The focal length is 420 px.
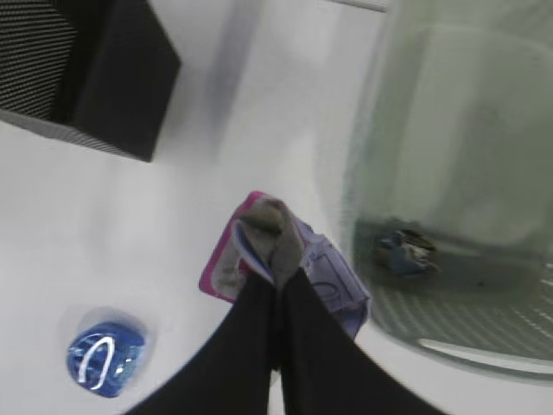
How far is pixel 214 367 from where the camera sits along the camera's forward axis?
0.237 feet

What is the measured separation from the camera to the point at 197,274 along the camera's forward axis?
0.886 ft

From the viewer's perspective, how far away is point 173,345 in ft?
0.88

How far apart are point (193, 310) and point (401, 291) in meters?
0.13

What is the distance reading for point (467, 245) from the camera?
268mm

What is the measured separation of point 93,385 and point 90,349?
0.068ft

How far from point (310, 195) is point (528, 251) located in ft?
0.46

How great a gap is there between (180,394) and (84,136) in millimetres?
161

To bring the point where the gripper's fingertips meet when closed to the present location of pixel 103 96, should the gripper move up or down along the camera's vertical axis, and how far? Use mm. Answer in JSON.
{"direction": "up", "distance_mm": 68}

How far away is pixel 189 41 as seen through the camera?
0.28 metres

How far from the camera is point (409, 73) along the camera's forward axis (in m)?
0.28

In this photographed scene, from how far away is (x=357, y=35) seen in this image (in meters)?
0.28

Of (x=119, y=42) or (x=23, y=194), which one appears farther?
(x=23, y=194)

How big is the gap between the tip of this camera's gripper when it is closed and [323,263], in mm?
16

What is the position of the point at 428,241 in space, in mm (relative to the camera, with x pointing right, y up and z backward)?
(94, -32, -267)

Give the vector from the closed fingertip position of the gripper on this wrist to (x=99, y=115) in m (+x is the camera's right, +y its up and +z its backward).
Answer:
(-0.080, 0.060, -0.072)

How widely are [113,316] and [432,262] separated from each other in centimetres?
20.2

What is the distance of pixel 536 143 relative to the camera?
0.27m

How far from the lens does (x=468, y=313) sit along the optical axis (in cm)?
24.5

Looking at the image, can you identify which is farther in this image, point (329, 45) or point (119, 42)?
point (329, 45)

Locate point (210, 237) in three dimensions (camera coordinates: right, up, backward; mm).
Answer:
(-43, -30, -272)

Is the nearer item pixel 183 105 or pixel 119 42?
pixel 119 42

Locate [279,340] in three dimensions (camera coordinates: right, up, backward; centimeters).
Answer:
(0.0, -3.8, -10.7)

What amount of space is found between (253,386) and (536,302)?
24.7 centimetres

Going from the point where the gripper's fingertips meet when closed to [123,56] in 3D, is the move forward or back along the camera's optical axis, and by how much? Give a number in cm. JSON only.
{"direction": "forward", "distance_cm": 7.6}
